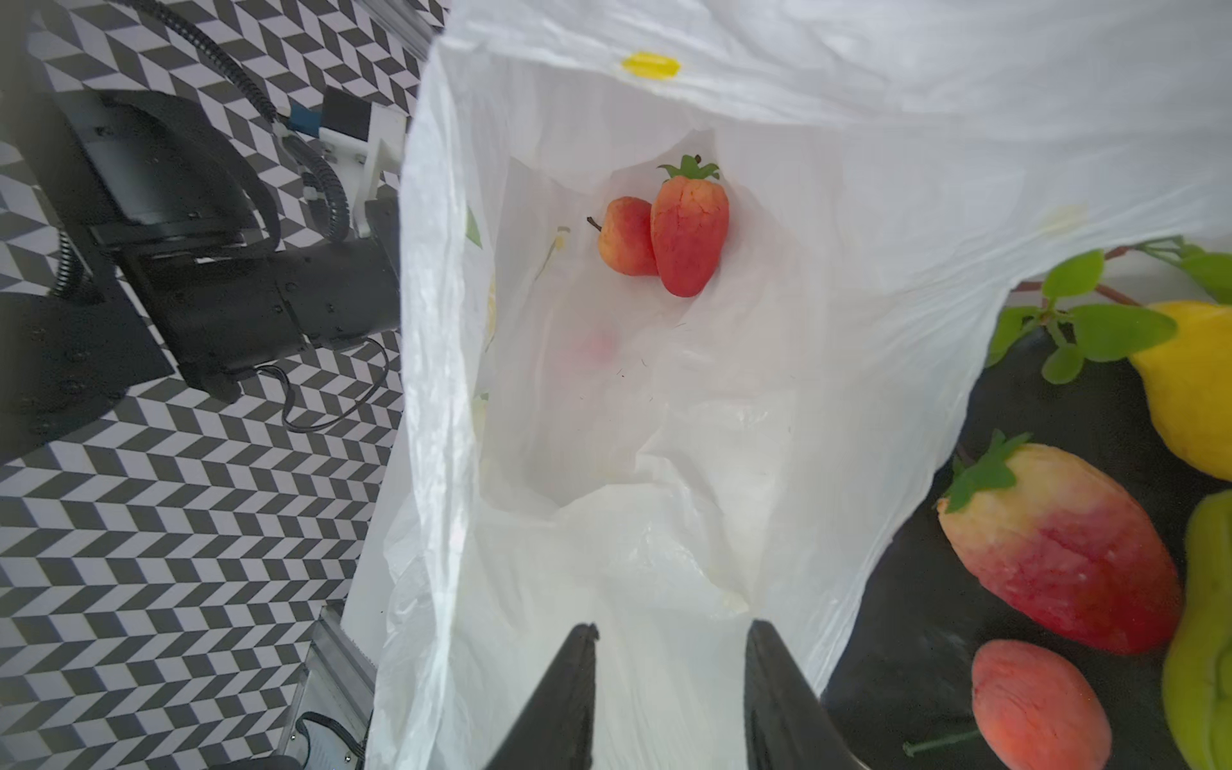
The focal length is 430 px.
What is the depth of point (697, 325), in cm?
30.6
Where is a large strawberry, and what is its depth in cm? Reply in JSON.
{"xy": [1054, 538], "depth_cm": 14.7}
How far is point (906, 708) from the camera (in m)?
0.190
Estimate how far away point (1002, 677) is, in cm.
15.7
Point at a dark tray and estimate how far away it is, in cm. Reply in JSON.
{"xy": [896, 696], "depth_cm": 19.2}
